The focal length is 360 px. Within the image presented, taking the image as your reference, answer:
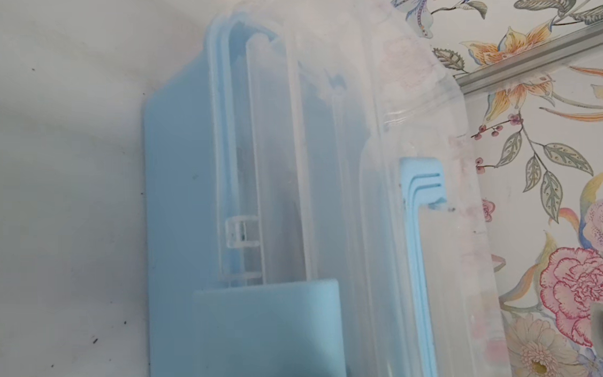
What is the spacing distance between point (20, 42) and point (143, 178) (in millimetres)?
71

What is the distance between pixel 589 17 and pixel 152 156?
77.8 centimetres

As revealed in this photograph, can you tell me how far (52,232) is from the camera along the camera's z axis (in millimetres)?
149

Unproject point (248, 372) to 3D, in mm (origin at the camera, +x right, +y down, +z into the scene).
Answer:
(-14, 47, 96)

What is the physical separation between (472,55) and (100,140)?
0.73 metres

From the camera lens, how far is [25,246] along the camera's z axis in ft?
0.46

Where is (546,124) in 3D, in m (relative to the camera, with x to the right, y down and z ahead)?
(0.470, -0.114, 0.688)

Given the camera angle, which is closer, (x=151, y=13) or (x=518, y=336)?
(x=151, y=13)

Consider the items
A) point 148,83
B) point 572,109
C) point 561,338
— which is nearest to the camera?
point 148,83

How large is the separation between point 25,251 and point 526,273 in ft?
2.46

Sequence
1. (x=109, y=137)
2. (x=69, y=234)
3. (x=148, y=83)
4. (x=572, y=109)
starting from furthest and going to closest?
(x=572, y=109) > (x=148, y=83) > (x=109, y=137) > (x=69, y=234)

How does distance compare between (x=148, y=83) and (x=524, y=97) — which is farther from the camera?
(x=524, y=97)

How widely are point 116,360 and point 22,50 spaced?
0.425 ft

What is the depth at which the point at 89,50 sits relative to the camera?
177 mm

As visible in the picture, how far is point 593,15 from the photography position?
2.060ft

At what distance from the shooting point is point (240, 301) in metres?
0.10

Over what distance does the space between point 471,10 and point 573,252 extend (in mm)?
428

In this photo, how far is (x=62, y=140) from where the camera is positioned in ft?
0.52

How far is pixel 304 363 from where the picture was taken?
88 millimetres

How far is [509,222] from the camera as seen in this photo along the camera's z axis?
2.272 feet

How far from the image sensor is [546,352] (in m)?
0.61

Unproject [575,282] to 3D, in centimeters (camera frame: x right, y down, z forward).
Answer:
(47.6, 15.3, 61.0)

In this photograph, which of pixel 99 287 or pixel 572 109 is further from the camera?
pixel 572 109
